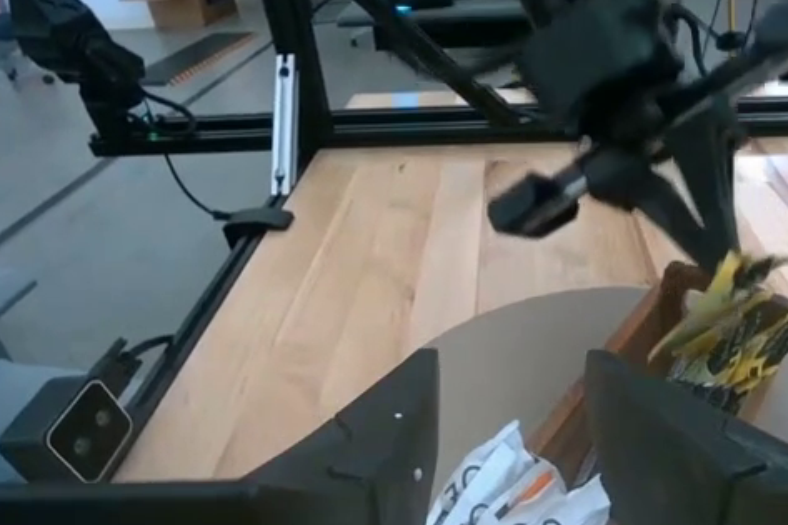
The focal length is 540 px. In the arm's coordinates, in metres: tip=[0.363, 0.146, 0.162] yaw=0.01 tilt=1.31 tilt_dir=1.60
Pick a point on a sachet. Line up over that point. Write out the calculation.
Sachet: at (735, 302)
Where the gripper would land: below the image
Error right in the image: about 0.107 m
Error up in the image: about 0.118 m
Image right, in the arm's axes = (cos(yaw), sin(yaw)) = (cos(0.01), sin(0.01)) = (1.000, 0.010)
Image up, in the arm's axes = (-sin(yaw), cos(yaw)) = (-0.010, 1.000)
Move = error right * image right + error up * image up = 0.107 * (1.000, 0.010) + 0.118 * (-0.010, 1.000) = (0.106, 0.119) m
Target = tip + move = (0.363, 0.146) + (0.106, 0.119) = (0.469, 0.265) m
Distance to move = sqrt(0.106^2 + 0.119^2) = 0.159 m
Lined up already (within 0.02 m)? 0.159 >= 0.02, so no
